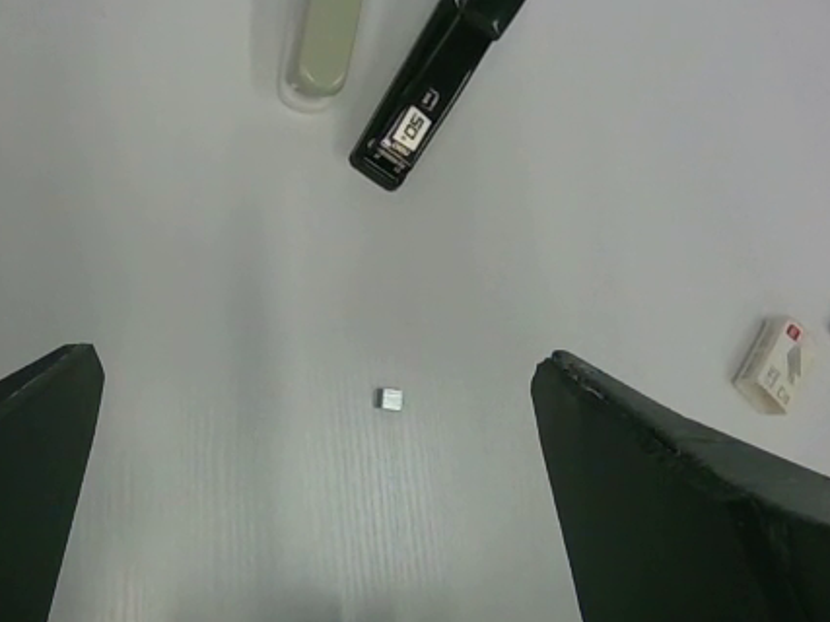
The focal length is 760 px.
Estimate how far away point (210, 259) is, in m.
0.383
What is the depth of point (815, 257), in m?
0.502
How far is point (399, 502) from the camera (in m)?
0.388
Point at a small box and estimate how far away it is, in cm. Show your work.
Pixel: (770, 378)
Edge pixels: (755, 407), (797, 323)
Span in pixels = √((797 - 755)² + (407 - 323)²) = 94 px
Real span ≈ 5.8 cm
Distance from the camera = focal length × real span / span in pixels = 760 × 5.8 / 94 = 46.9 cm
